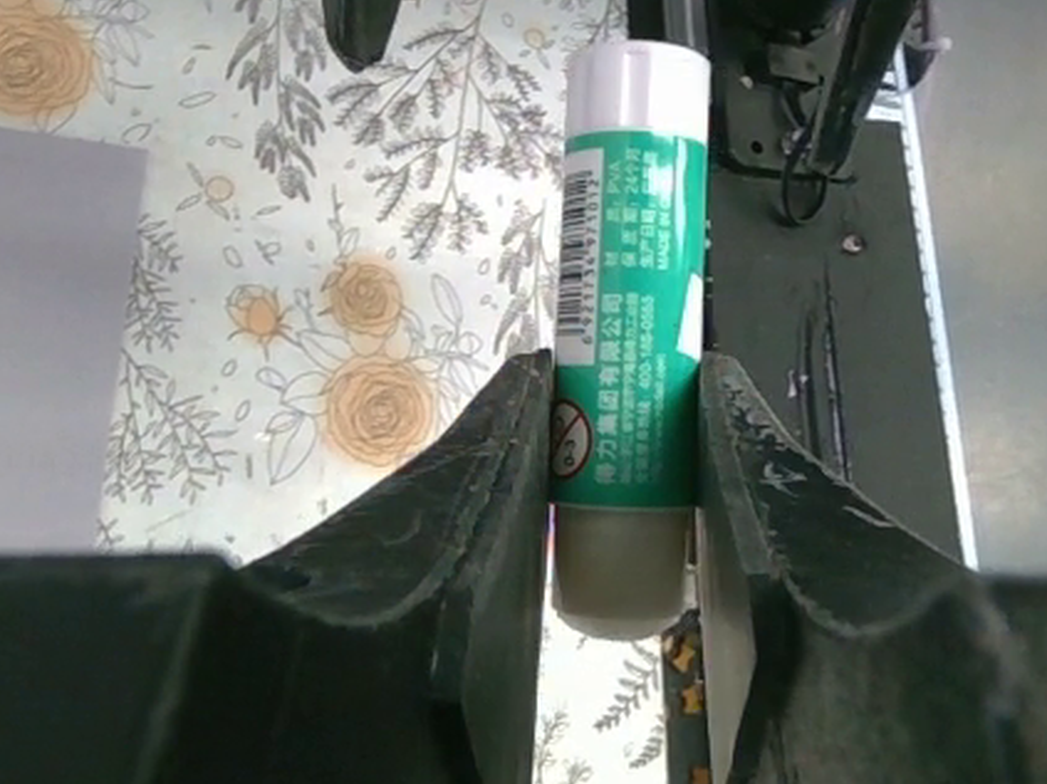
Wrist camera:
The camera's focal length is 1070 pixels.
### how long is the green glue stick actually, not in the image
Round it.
0.08 m

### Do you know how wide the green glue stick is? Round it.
0.02 m

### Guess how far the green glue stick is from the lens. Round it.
0.13 m

